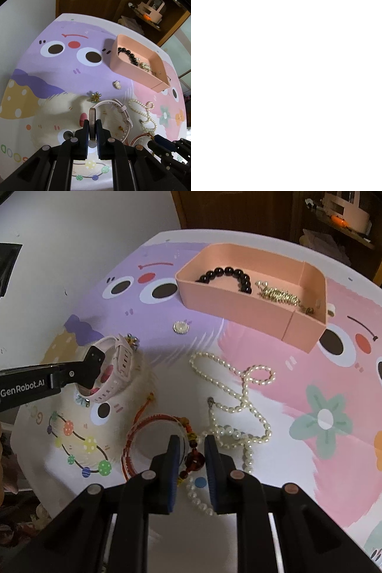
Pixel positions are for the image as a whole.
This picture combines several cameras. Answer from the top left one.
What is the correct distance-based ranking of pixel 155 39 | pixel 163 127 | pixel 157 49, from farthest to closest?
pixel 155 39
pixel 157 49
pixel 163 127

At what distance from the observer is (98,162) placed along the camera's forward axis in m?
0.14

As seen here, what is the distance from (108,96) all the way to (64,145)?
0.14 meters

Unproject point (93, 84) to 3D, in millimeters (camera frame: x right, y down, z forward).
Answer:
(-4, -22, 187)

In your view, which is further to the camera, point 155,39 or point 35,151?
point 155,39

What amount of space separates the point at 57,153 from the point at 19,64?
224 mm

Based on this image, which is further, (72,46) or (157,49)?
(157,49)

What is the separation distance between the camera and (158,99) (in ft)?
0.75

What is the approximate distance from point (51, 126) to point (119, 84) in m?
0.17

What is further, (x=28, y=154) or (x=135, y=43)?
(x=135, y=43)

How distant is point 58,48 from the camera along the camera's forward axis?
20.0 centimetres

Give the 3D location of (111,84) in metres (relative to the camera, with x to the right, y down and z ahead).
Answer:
(0.035, -0.024, 0.198)

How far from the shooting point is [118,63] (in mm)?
182

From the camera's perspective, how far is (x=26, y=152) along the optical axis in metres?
0.10

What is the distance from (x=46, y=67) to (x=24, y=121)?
0.12 metres

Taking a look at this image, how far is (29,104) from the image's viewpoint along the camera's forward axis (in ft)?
0.46

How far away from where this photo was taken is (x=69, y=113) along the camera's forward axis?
15.4 cm

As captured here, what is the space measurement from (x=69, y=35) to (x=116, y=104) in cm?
24.0

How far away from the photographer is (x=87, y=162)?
0.13m

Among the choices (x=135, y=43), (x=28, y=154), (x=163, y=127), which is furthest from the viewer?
(x=135, y=43)

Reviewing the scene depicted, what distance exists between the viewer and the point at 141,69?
179 millimetres

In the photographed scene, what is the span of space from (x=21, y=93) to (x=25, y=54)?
11.5cm

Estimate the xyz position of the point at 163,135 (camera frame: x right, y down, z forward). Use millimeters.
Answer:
(200, 111, 193)
